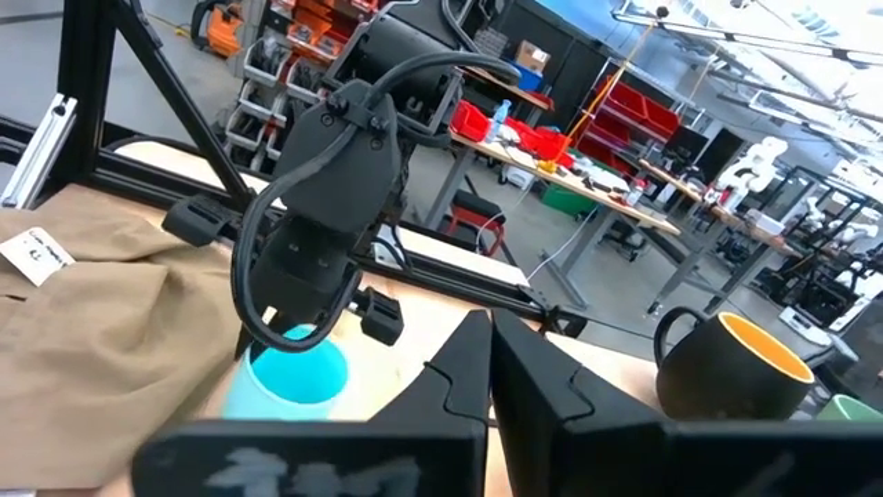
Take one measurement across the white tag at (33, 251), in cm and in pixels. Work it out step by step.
Actual size: about 4.7 cm
Opposite edges: (16, 236), (55, 272)
Apparent size = sqrt((55 - 16)^2 + (272 - 236)^2) = 53 px
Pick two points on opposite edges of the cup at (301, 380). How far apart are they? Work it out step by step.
Actual size: about 8.7 cm
Opposite edges: (233, 380), (346, 380)
Apparent size = 346 - 233 = 113 px
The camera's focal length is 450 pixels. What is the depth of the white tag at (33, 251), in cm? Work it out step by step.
Distance from the camera = focal length * actual size / apparent size = 450 * 4.7 / 53 = 39.9 cm
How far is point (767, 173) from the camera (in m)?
3.132
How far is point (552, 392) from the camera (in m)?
0.064
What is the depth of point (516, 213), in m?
4.083
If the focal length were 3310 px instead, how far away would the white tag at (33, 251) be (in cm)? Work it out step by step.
Distance from the camera = focal length * actual size / apparent size = 3310 * 4.7 / 53 = 293.5 cm
